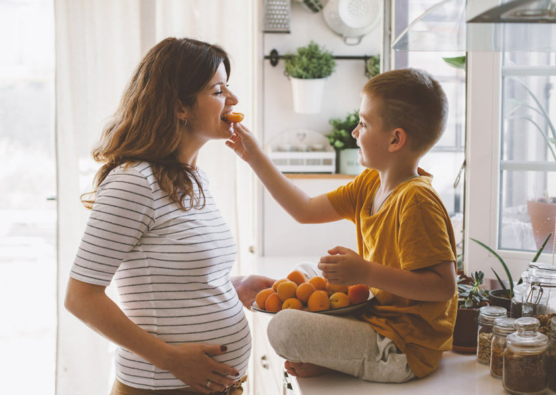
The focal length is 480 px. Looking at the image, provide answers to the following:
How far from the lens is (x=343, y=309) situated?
104 centimetres

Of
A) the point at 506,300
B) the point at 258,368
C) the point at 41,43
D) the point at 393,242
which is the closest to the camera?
the point at 393,242

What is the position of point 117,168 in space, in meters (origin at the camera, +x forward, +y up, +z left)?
(1.06, 0.06, 0.36)

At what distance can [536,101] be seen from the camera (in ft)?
4.81

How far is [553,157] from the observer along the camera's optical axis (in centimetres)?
146

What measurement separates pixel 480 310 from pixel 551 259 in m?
0.42

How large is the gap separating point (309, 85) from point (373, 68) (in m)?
0.35

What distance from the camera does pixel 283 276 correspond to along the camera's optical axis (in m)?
2.01

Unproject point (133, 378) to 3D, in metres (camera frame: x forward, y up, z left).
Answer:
(1.08, -0.41, 0.33)

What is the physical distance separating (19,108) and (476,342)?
8.35ft

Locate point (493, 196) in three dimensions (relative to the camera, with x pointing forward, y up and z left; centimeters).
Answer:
(153, 0, -69)

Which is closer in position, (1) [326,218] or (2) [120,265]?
(2) [120,265]

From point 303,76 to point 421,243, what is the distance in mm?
1564

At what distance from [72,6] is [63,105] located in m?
0.47

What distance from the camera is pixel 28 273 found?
282cm

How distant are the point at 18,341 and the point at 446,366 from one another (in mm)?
2655

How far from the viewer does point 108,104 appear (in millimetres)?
2354

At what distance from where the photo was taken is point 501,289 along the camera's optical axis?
4.54 ft

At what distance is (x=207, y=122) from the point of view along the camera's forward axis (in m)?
1.23

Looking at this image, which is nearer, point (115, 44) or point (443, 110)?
point (443, 110)

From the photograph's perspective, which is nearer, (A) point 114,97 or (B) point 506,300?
(B) point 506,300

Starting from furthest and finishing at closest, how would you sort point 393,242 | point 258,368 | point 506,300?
point 258,368 > point 506,300 > point 393,242

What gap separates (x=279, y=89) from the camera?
2.47 m
